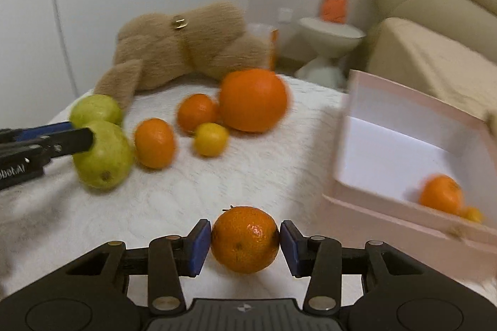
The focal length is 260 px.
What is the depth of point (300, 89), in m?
0.371
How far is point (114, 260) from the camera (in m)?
0.075
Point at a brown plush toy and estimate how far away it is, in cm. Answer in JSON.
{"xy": [159, 48], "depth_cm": 29.8}
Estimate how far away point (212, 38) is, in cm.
30.6
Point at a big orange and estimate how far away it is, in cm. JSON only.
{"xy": [244, 233], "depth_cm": 12.6}
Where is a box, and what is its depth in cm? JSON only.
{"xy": [399, 136], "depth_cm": 30.9}
